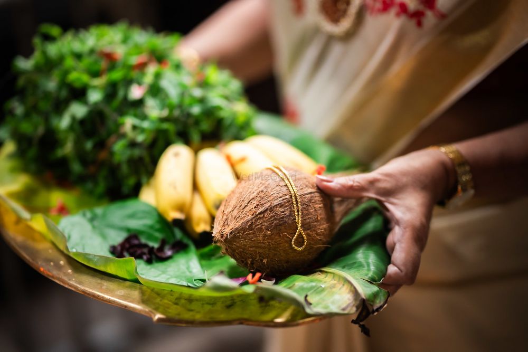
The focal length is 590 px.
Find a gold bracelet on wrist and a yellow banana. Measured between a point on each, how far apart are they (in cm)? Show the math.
Gold bracelet on wrist: pixel (461, 177), depth ~ 56.2 cm
Yellow banana: pixel (175, 181), depth ~ 61.6 cm
Difference in the image plane ~ 28.1 cm
Depth difference = 61.6 - 56.2 = 5.4 cm
Distance = sqrt(difference in the image plane**2 + depth difference**2) = sqrt(28.1**2 + 5.4**2) = 28.6 cm
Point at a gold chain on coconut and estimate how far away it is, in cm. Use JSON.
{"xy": [295, 202], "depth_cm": 50.9}
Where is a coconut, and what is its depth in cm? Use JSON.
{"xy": [275, 222], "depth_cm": 50.3}
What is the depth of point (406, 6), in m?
0.640
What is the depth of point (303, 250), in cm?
51.4
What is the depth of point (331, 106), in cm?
78.4
